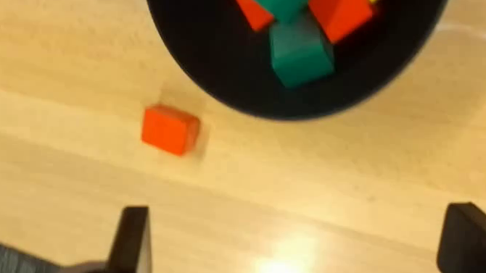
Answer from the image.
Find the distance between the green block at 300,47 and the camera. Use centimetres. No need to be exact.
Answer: Roughly 31 centimetres.
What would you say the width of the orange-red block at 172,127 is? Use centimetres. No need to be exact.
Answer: 4 centimetres, roughly.
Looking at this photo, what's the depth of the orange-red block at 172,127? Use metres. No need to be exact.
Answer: The camera is 0.40 metres from the orange-red block at 172,127.
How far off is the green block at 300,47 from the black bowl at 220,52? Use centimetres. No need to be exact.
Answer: That's roughly 5 centimetres.
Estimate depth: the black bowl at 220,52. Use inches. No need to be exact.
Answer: About 13 inches from the camera.
